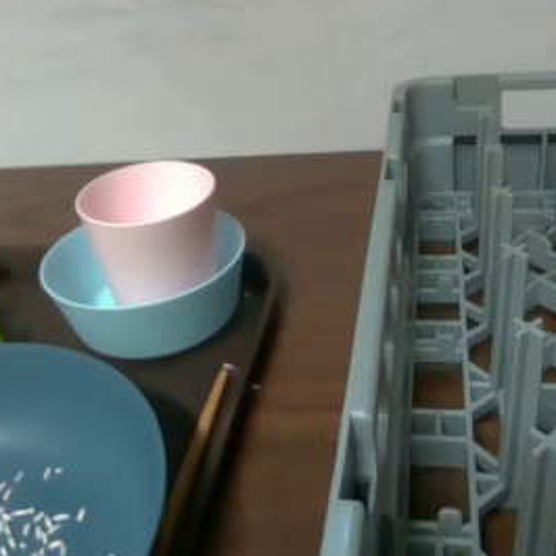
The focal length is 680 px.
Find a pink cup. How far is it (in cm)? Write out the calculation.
Position in the image: (159, 193)
Opposite edges: (97, 253), (212, 203)
Span in the image = √((212 - 97)² + (253 - 203)²) = 125 px
Real span ≈ 6.5 cm
Distance from the camera = focal length × real span / span in the image = 680 × 6.5 / 125 = 35.4 cm
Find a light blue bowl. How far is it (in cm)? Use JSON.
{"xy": [155, 329], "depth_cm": 36.1}
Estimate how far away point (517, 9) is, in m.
0.543
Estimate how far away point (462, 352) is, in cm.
34.1
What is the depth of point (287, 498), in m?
0.294
